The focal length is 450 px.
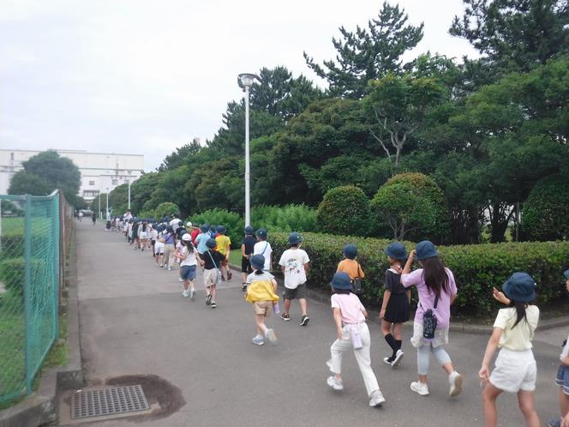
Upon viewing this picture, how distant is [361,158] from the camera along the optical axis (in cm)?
1958

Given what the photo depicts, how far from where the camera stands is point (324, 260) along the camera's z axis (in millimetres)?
9365

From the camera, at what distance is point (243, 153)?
116 feet

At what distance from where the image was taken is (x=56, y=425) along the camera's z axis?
417 cm

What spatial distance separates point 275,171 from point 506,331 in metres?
19.7

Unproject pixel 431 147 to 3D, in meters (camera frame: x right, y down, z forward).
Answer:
(5.37, -2.43, 16.29)

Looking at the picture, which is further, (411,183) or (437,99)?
(437,99)

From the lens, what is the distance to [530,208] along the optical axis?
11.1 metres

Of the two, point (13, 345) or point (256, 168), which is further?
point (256, 168)

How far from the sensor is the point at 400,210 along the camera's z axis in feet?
41.2

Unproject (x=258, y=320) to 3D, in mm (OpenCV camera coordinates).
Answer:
(-366, 1494, 6243)

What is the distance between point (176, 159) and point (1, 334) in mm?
62096

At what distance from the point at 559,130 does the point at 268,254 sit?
25.2 feet

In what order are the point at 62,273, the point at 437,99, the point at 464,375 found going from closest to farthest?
the point at 464,375
the point at 62,273
the point at 437,99

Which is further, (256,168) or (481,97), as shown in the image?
(256,168)

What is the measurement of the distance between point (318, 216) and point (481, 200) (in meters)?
4.92

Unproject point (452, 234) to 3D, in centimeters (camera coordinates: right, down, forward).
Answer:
(602, 75, 1601)

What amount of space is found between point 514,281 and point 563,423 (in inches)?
49.8

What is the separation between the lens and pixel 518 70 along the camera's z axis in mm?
14907

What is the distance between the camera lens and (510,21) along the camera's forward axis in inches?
627

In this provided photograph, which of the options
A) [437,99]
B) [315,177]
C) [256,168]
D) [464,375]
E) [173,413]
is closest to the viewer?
[173,413]

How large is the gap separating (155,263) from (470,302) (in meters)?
11.9

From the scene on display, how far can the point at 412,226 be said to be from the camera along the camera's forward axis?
13.6 m
